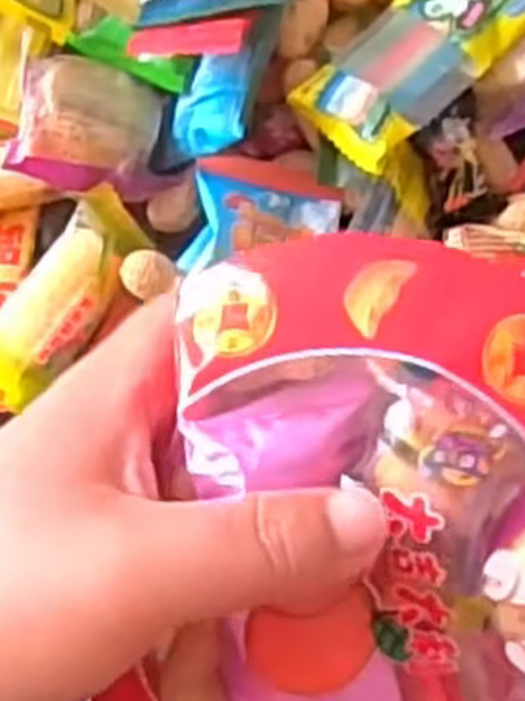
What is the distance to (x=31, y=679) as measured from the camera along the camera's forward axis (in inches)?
9.10

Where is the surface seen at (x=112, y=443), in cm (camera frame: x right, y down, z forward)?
(-3.2, 2.0, 25.4)

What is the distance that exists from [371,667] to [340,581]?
0.04 metres

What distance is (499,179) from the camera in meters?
0.39

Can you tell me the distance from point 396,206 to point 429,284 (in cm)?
12.1

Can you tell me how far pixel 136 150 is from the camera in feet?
1.17

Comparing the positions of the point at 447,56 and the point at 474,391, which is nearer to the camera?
the point at 474,391

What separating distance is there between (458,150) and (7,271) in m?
0.15

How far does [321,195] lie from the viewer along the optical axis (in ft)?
1.23

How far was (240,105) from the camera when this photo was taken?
0.35 m

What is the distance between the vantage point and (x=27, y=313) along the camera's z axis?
0.35m

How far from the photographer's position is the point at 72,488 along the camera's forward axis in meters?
0.24

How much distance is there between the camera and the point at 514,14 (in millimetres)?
370

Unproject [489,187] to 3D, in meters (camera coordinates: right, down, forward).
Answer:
(0.074, -0.053, 0.384)

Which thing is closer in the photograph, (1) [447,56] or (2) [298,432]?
(2) [298,432]

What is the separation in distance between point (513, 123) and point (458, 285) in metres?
0.14

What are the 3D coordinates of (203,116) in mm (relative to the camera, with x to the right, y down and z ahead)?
(-18, -74, 363)

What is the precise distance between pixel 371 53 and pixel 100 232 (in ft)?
0.34

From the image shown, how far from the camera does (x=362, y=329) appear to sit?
0.836 feet

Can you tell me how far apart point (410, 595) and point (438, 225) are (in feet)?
0.49
